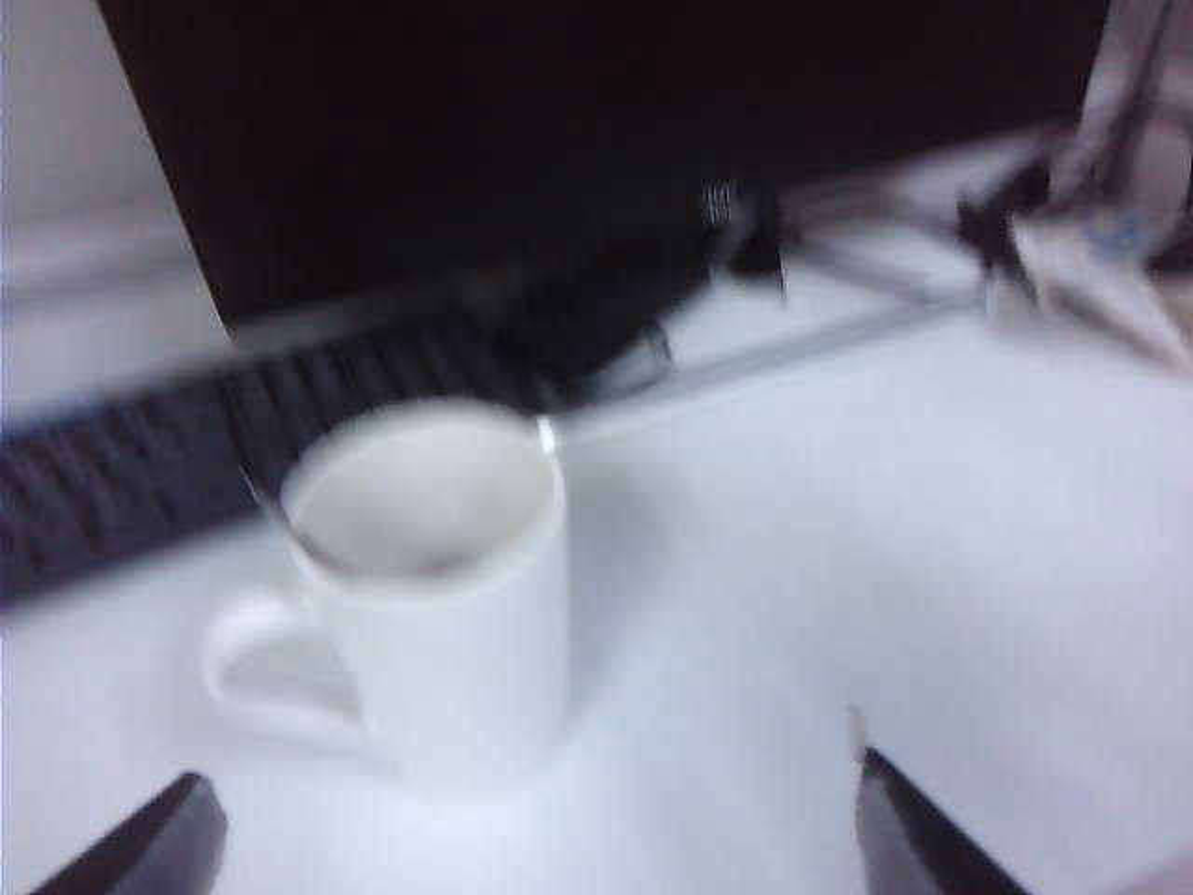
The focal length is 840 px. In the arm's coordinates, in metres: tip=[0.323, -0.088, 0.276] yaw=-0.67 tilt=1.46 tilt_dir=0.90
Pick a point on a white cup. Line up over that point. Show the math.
White cup: pixel (433, 498)
Spot straight below the gripper: below the picture
Gap right in the picture ≈ -0.063 m
Gap up in the picture ≈ 0.185 m
Picture right, in the arm's axes = (cos(yaw), sin(yaw)) = (cos(-0.67), sin(-0.67)) = (0.784, -0.621)
Picture up, in the arm's axes = (-sin(yaw), cos(yaw)) = (0.621, 0.784)
Move = gap right × picture right + gap up × picture up = -0.063 × (0.784, -0.621) + 0.185 × (0.621, 0.784) = (0.065, 0.184) m
Target = tip + move = (0.323, -0.088) + (0.065, 0.184) = (0.388, 0.096) m
Length of the move = √(0.065² + 0.184²) = 0.195 m
Lined up to begin with (within 0.02 m)? 0.195 ≥ 0.02, so no
